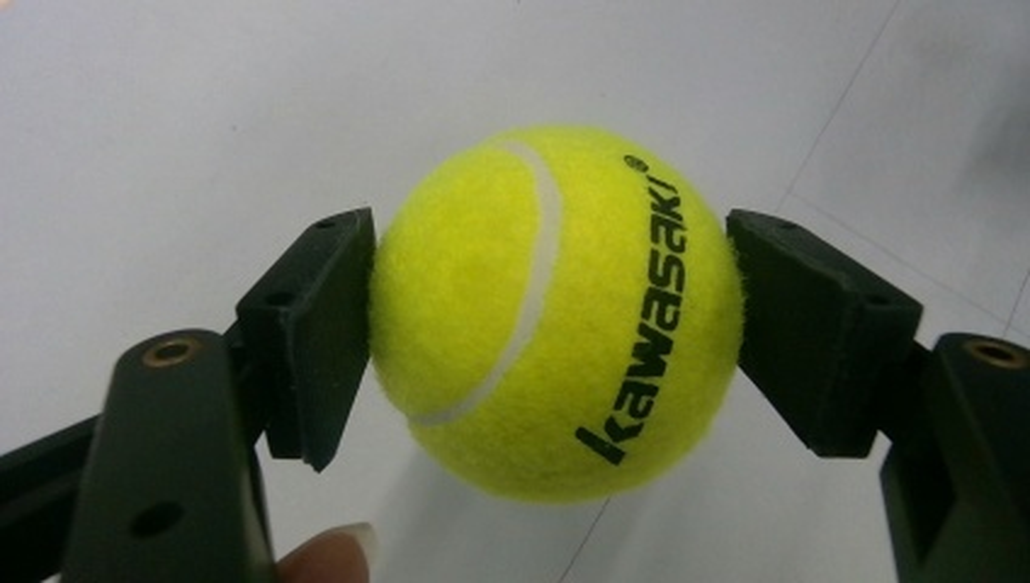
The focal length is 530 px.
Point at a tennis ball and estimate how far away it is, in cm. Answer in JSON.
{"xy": [555, 317], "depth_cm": 8.1}
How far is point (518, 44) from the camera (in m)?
0.221
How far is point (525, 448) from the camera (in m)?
0.088
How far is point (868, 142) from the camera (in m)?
0.217
